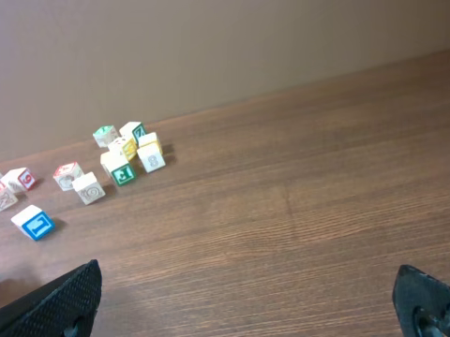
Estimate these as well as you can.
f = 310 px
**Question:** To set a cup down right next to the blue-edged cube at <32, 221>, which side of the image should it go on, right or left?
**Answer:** left

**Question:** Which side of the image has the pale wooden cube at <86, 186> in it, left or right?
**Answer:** left

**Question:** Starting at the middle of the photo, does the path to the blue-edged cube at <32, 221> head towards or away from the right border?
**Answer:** away from

